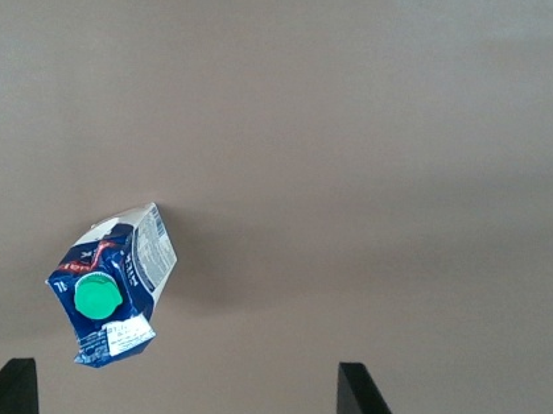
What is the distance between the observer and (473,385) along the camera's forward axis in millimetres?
628

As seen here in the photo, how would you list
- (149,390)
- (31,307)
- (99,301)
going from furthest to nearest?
(149,390) > (31,307) > (99,301)

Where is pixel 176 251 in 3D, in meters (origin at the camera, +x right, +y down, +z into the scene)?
(-0.111, 0.048, 0.555)

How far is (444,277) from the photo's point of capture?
0.597 metres

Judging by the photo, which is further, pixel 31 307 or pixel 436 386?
pixel 436 386

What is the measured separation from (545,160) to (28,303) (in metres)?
0.592

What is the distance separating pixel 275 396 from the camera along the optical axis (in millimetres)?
602

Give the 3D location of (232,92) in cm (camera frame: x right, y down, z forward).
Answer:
(-4.6, -12.0, 53.0)

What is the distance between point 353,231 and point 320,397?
0.660ft

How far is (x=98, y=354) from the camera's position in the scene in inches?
14.47

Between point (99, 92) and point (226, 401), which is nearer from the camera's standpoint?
point (99, 92)

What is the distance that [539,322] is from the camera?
2.041ft

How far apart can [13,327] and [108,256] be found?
10.58 inches

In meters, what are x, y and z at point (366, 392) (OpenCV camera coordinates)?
(0.022, 0.046, 0.132)

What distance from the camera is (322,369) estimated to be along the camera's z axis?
1.976 feet

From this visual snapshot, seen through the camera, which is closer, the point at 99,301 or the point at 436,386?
the point at 99,301

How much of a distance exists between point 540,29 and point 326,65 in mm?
229

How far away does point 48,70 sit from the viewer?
50.2 cm

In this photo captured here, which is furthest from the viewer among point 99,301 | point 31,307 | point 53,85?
point 31,307

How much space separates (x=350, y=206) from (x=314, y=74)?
14.7 centimetres

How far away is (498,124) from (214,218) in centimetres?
32.2

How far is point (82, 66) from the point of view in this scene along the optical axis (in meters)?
0.505

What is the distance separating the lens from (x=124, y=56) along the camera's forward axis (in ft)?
1.669
